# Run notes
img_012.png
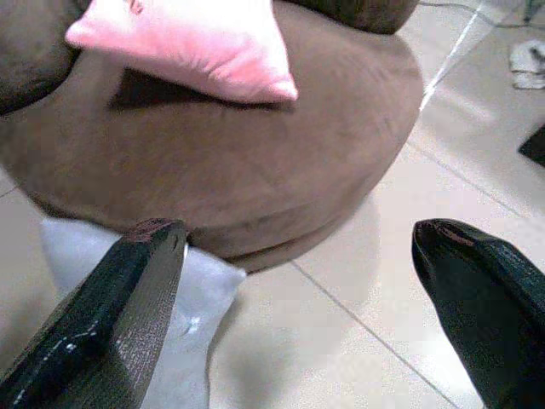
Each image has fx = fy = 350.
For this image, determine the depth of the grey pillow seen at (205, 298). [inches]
17.0 inches, roughly.
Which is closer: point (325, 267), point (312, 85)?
Point (312, 85) is nearer the lens.
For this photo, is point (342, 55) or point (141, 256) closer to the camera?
Point (141, 256) is nearer the lens.
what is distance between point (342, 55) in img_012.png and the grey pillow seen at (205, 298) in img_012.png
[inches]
The distance is about 18.4 inches.
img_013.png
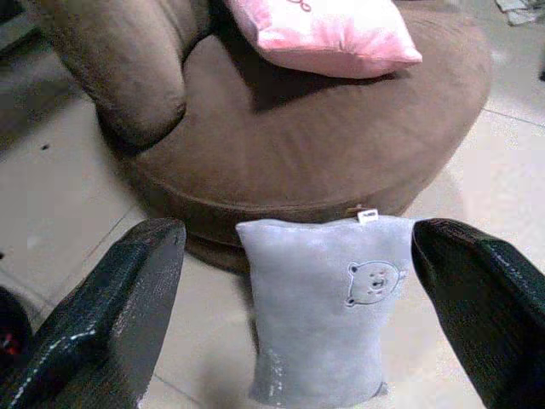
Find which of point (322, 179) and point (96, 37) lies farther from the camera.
That's point (322, 179).
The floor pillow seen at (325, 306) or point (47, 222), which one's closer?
The floor pillow seen at (325, 306) is nearer the lens.
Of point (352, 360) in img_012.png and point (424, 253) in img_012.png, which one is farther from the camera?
Point (352, 360) in img_012.png.
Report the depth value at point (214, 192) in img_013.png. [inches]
It's 20.0 inches away.
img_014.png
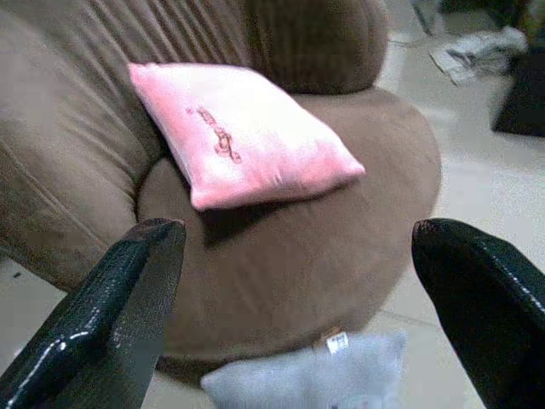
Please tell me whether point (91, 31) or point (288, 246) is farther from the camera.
I think point (91, 31).
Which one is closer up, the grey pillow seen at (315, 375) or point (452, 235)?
That would be point (452, 235).
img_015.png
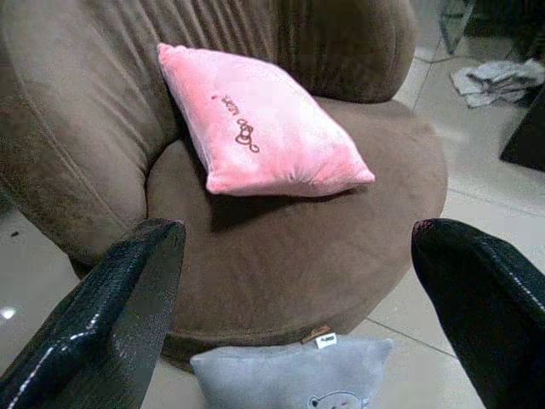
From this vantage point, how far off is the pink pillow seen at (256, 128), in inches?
It's 18.5 inches away.
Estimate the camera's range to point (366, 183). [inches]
21.9 inches.
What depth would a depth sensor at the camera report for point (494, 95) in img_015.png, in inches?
About 54.5 inches.
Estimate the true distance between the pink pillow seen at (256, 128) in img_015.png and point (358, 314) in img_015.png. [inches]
13.1 inches or so.
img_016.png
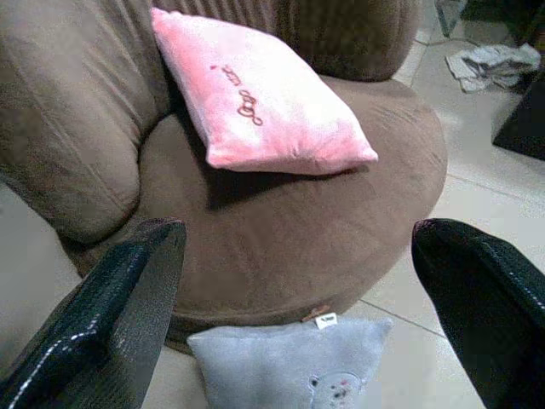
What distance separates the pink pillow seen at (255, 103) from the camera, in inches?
Roughly 17.3 inches from the viewpoint.
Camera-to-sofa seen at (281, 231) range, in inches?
Depth: 19.5 inches.
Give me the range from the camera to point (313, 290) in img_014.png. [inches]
Point (313, 290) in img_014.png sits about 18.9 inches away.
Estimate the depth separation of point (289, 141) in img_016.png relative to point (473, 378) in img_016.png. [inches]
14.6 inches more distance.
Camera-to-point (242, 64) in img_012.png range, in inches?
Depth: 17.1 inches.
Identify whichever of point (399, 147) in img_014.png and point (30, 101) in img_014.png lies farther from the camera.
Point (399, 147) in img_014.png is further away.
